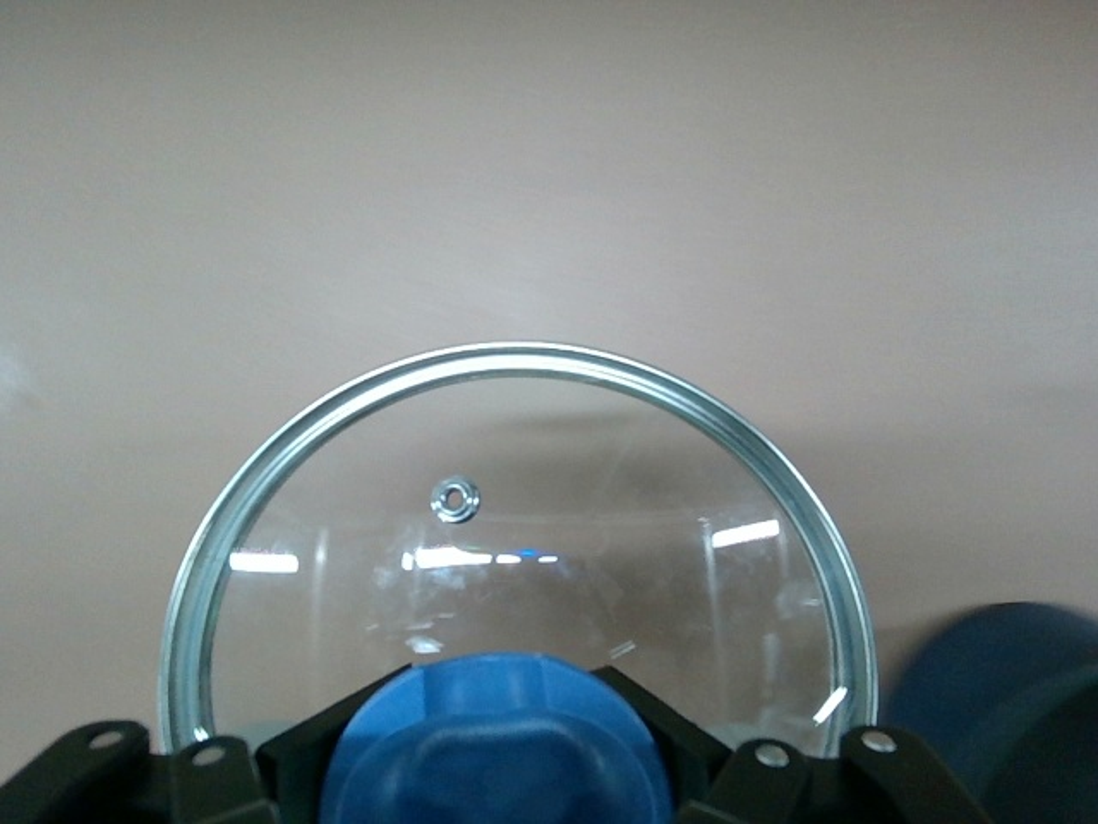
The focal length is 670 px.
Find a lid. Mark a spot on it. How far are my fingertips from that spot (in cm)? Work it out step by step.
Where the fingertips would meet: at (512, 671), depth ≈ 16.4 cm
Lid: at (561, 502), depth ≈ 34.6 cm
Ahead = object depth - fingertip depth = 34.6 - 16.4 = 18.2 cm
Right of the fingertips ≈ 1.4 cm
Down from the fingertips ≈ -1.9 cm
Total distance = sqrt(ahead^2 + right^2 + down^2) = sqrt(18.2^2 + 1.4^2 + (-1.9)^2) = 18.4 cm
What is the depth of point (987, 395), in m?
0.337
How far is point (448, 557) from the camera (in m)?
0.341
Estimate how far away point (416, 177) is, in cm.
33.6
